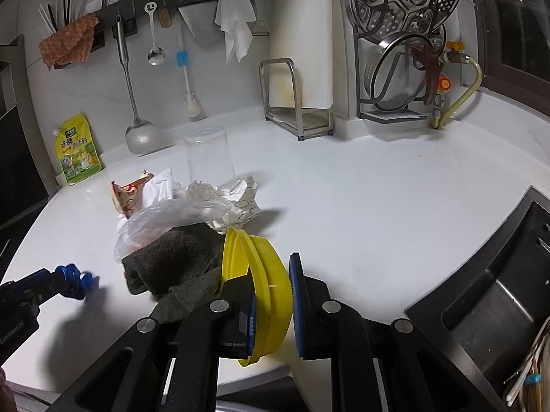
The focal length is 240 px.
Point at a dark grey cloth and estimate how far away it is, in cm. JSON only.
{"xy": [180, 266], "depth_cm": 16.7}
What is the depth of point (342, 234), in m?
0.230
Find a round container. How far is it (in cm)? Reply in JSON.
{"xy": [207, 151], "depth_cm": 25.3}
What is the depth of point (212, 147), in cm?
25.3
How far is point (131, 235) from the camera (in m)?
0.185
